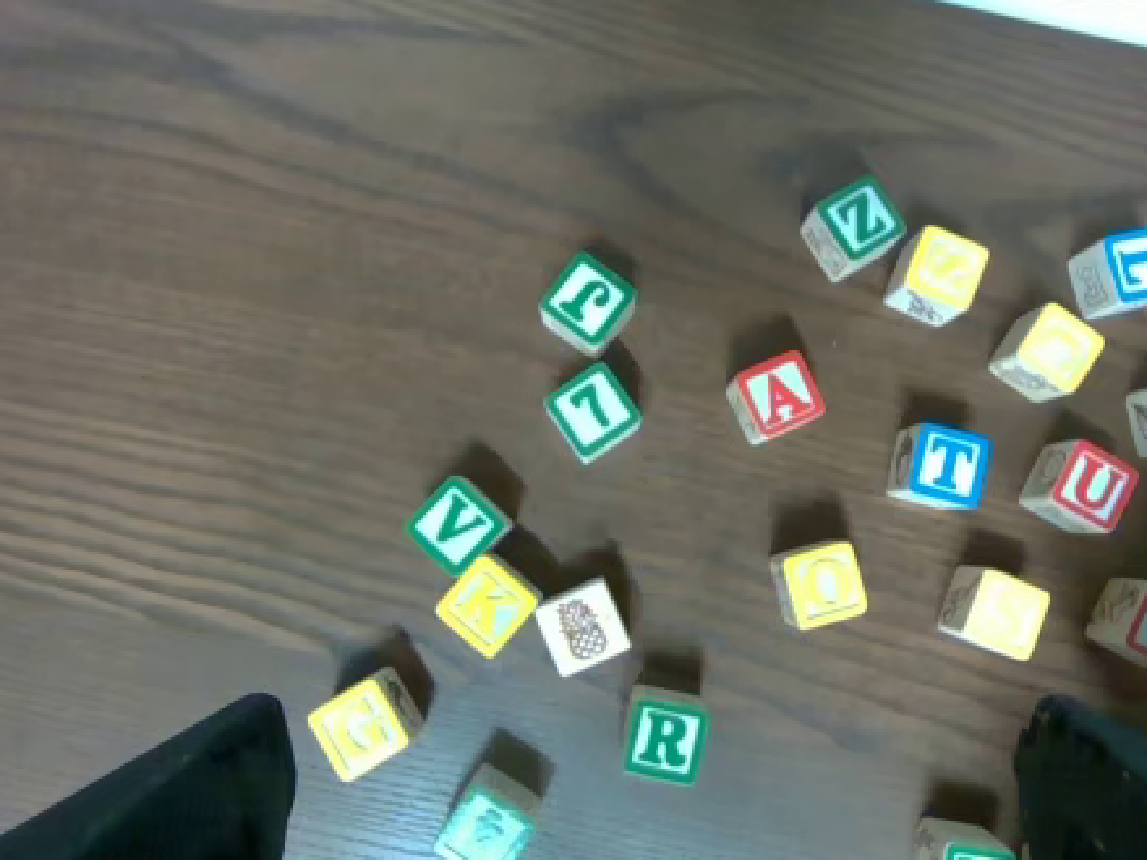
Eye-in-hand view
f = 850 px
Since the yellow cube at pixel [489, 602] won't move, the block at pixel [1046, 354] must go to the left in the image to meet it.
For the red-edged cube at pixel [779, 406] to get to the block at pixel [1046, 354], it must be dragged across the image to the right.
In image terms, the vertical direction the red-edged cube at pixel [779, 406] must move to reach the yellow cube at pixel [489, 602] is down.
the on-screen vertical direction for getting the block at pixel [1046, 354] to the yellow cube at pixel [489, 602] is down
